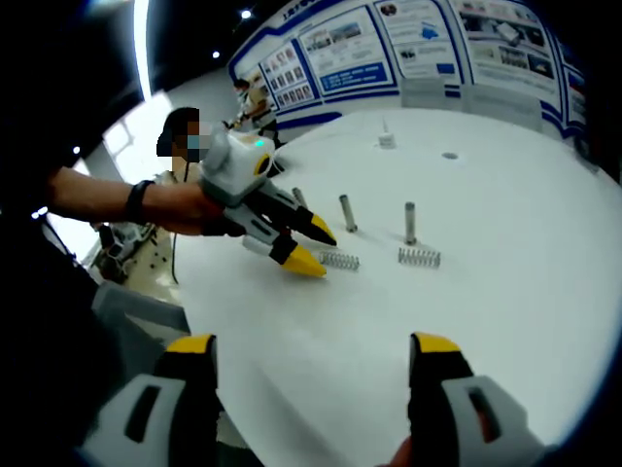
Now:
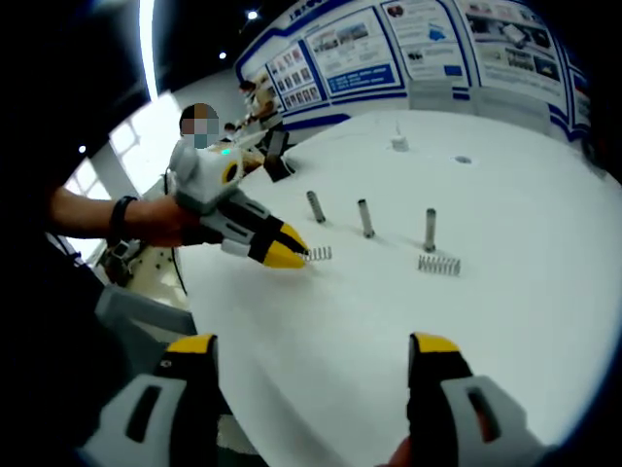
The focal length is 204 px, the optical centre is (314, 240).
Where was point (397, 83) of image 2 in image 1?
[389, 81]
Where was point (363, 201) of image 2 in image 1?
[345, 197]
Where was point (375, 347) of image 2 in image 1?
[355, 337]
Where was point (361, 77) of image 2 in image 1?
[353, 75]
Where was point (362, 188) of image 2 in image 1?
[348, 184]
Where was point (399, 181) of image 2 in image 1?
[385, 177]
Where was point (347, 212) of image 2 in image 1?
[330, 207]
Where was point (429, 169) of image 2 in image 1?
[414, 165]
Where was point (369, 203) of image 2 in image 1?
[351, 198]
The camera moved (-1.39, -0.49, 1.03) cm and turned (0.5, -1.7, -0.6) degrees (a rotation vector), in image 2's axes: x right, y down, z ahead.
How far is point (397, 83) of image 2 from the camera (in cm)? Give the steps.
In image 1: (389, 81)
Lens distortion: too large to triangulate
Depth by eye ≈ 156.7 cm
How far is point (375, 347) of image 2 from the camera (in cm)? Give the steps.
In image 1: (355, 337)
Lens distortion: too large to triangulate
Depth by eye ≈ 16.9 cm
